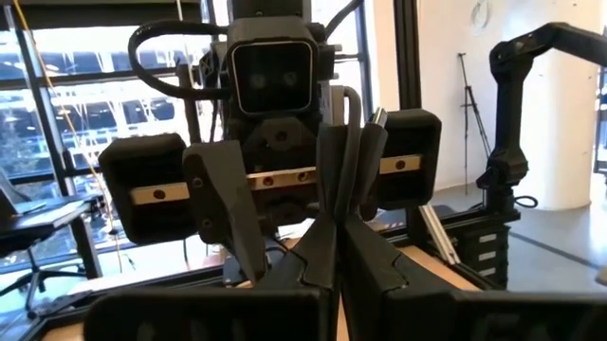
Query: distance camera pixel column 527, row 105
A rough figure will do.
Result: It's 280 centimetres away.
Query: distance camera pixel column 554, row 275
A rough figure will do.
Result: It's 188 centimetres away.
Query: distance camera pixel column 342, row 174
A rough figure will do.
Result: It's 10 centimetres away.
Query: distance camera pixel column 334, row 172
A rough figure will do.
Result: It's 11 centimetres away.
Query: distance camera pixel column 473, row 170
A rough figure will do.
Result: It's 358 centimetres away.
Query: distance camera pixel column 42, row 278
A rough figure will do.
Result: It's 239 centimetres away.
